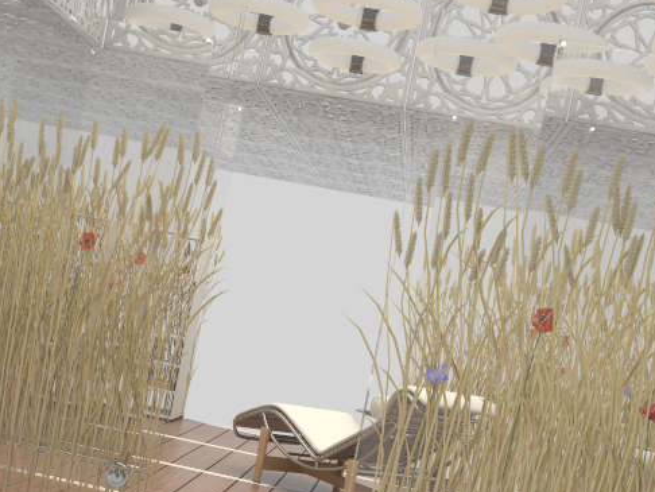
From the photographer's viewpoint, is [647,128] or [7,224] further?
[7,224]

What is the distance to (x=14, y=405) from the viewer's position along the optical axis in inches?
186

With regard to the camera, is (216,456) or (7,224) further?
(216,456)

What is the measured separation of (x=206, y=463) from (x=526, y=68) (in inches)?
187

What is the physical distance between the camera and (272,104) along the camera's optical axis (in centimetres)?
1062

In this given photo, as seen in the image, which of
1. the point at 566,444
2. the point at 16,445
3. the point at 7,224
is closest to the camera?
the point at 566,444

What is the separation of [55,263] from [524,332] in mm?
2152

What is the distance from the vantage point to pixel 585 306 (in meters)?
3.36

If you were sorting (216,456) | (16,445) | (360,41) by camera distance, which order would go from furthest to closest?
1. (360,41)
2. (216,456)
3. (16,445)

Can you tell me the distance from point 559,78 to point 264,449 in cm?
425

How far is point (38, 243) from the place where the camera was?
4761 millimetres

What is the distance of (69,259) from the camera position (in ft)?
15.6

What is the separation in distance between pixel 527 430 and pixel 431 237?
598mm

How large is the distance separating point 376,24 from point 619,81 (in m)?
4.76

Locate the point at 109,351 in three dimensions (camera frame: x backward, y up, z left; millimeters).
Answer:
(-4714, -419, 870)

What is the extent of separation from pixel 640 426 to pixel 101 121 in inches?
97.9

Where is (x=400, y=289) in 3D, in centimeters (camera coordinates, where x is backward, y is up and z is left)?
(-340, -12, -21)

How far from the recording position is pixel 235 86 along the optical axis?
10071 millimetres

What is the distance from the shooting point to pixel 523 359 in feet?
11.0

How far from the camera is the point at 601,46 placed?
3.40m

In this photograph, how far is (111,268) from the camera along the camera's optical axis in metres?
4.73

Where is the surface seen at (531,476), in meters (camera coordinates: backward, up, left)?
(-3.34, -0.64, -0.56)
